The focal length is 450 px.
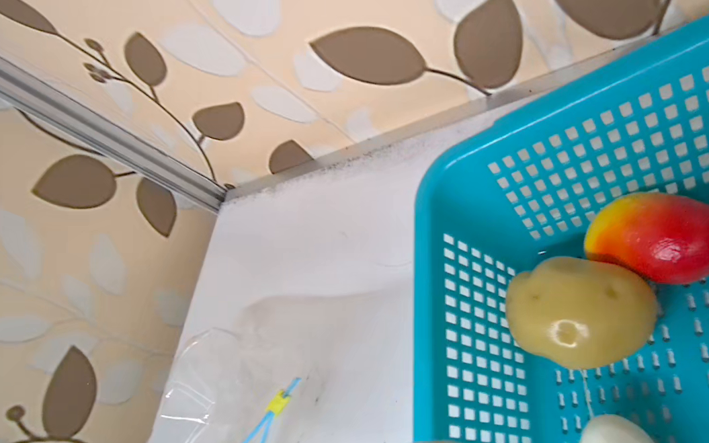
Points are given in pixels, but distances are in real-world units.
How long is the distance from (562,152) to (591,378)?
0.463 ft

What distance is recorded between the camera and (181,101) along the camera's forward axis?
63.8 cm

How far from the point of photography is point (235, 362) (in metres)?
0.570

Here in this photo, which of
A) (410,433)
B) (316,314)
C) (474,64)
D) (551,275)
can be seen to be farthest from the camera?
(316,314)

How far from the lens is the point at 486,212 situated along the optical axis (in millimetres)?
318

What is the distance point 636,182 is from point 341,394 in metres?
0.305

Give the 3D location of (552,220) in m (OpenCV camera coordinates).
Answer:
(0.146, -0.001, 0.316)

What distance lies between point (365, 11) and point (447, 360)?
31.8cm

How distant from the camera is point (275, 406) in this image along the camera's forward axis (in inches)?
18.90

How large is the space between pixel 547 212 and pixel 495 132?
72mm

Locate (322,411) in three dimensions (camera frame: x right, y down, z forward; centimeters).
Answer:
(-2.8, 17.4, 43.5)

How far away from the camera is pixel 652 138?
254 millimetres

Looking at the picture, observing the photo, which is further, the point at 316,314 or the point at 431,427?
the point at 316,314

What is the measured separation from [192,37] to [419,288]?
393 mm

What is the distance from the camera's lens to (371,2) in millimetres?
433

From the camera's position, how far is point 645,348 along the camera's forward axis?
0.843 ft

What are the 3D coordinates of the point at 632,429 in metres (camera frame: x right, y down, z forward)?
(0.151, 0.105, 0.214)

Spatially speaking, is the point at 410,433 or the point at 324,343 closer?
the point at 410,433

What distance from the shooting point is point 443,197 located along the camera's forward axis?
30.7 centimetres

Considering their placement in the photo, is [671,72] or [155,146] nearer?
[671,72]

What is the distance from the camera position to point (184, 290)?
0.789 meters

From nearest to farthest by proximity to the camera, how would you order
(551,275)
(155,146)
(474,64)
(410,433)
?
(551,275)
(410,433)
(474,64)
(155,146)

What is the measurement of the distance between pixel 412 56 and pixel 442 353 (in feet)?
1.024
